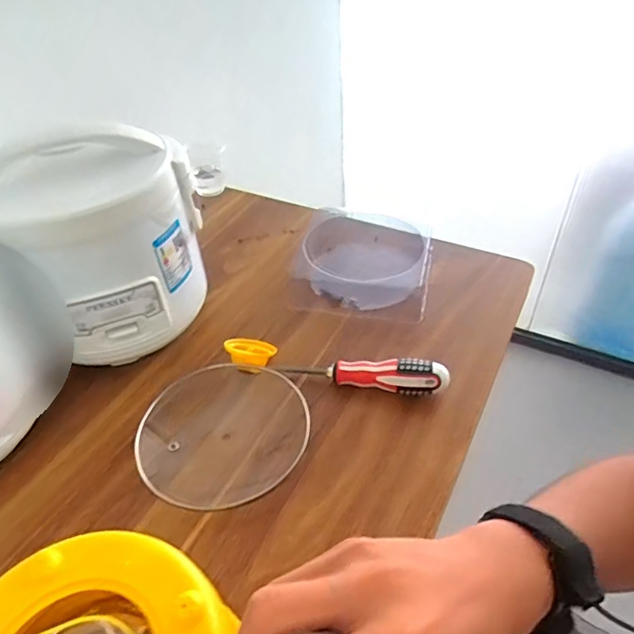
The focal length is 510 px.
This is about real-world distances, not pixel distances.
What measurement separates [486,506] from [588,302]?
0.67 meters

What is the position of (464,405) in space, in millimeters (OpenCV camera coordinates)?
(148, 89, 512)

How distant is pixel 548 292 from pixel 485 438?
1.600 feet

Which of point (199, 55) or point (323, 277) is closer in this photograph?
point (323, 277)

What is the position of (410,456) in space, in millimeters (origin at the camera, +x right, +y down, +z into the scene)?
(88, 131, 475)

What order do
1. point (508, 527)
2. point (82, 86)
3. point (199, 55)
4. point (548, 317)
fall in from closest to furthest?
1. point (508, 527)
2. point (199, 55)
3. point (82, 86)
4. point (548, 317)

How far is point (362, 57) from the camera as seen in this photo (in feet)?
3.54

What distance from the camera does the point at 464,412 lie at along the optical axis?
50.7 centimetres

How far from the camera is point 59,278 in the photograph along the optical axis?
18.47 inches

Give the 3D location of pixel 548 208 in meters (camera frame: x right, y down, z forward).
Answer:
(0.560, -0.262, 1.232)

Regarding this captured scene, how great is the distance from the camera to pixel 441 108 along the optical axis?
1000 mm

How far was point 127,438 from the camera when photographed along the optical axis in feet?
1.65

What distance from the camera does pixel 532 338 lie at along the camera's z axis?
1540 mm

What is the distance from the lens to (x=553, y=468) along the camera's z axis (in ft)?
5.02

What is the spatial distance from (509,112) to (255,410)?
0.75 meters

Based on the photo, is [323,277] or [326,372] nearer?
[326,372]

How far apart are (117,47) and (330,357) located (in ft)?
1.88

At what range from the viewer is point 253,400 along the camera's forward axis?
20.42 inches

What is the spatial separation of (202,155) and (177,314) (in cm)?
43.8

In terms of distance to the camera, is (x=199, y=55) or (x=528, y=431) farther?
(x=528, y=431)

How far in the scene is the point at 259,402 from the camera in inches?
20.26

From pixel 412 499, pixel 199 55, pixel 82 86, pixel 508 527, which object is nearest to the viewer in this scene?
pixel 508 527

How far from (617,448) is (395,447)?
1.31 m
